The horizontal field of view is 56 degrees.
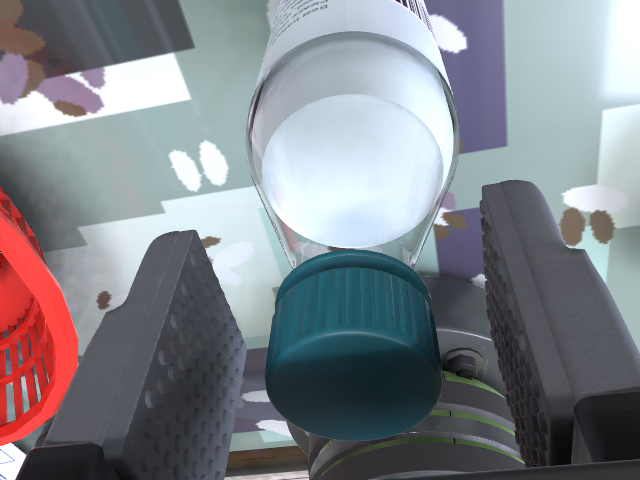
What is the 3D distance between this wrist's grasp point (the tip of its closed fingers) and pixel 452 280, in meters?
0.264

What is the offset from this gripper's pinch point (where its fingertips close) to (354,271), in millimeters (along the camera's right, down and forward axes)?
(0, -2, -22)

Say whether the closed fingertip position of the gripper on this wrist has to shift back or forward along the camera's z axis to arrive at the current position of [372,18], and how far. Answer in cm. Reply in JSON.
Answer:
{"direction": "forward", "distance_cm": 3.9}

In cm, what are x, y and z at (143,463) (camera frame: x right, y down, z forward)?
(-2.6, 3.3, 8.9)

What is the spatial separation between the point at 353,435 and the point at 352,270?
0.107ft

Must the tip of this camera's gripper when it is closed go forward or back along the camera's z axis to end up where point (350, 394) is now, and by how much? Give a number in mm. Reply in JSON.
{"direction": "back", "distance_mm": 23}

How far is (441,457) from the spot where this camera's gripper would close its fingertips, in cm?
20.8

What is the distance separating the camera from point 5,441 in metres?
0.397

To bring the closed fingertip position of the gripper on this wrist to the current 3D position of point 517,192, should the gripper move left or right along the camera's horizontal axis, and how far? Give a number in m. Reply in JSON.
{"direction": "right", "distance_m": 0.029}

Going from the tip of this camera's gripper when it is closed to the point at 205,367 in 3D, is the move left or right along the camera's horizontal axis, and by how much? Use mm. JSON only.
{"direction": "left", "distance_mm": 29}

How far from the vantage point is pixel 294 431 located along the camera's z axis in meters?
0.417

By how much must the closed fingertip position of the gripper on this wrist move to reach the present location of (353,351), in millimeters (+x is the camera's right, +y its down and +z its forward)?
(-1, 11, -30)

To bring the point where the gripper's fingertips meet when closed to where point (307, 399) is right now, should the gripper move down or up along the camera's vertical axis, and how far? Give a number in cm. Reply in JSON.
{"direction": "down", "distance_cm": 2.1}

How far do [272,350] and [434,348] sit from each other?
0.094 ft

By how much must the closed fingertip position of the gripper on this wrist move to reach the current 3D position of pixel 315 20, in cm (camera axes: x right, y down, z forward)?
(-0.8, -7.1, 4.3)

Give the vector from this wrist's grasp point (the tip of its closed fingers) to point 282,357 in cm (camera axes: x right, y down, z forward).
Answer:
(-1.3, 1.2, -2.9)

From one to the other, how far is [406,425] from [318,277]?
3.3 centimetres

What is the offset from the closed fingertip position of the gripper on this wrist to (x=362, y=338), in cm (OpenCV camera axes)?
(0.0, 0.8, -3.2)

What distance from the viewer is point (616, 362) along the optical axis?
0.077 m

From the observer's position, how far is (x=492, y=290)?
115 millimetres
